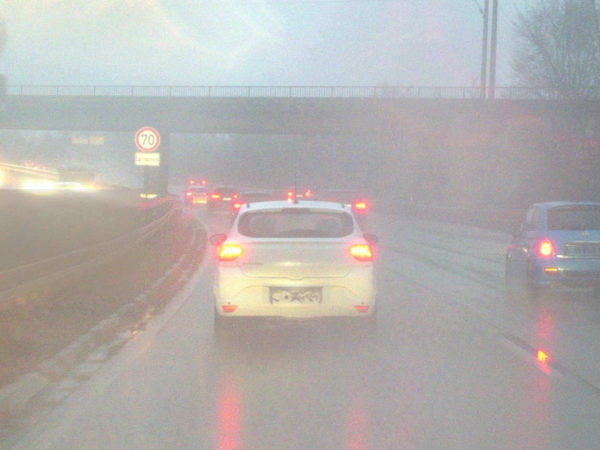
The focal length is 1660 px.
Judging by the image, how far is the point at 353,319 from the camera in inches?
644

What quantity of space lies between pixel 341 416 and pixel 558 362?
7.82 meters

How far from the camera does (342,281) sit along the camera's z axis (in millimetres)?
16305

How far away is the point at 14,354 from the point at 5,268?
303cm

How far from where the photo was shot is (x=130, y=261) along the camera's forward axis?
50.4 metres

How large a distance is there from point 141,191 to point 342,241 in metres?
34.5

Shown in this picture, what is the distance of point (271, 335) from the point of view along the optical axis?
53.5ft

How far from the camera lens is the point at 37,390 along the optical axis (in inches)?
495

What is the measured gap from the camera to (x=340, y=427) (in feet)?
53.4

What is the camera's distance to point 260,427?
1627 cm

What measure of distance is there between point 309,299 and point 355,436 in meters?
1.41

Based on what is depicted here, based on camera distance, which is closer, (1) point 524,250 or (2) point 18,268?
(2) point 18,268

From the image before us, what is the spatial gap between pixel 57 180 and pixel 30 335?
33520 mm

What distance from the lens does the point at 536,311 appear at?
77.1ft

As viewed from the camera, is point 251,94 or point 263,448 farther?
point 251,94

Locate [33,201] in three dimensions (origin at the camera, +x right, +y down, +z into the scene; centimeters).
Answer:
(-795, -70, 4999)

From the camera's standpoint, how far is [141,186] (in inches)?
1984

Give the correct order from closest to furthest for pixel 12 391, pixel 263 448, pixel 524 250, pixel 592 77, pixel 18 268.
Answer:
pixel 12 391
pixel 263 448
pixel 18 268
pixel 524 250
pixel 592 77

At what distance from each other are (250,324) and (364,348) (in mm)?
1145

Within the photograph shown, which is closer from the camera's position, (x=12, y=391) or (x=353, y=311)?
(x=12, y=391)

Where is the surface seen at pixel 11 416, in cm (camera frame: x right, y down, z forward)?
(-195, 129, 1134)

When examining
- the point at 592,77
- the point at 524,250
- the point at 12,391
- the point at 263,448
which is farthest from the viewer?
the point at 592,77

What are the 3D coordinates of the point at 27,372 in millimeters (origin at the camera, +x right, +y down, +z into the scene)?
(-2264, 1215, 13887)
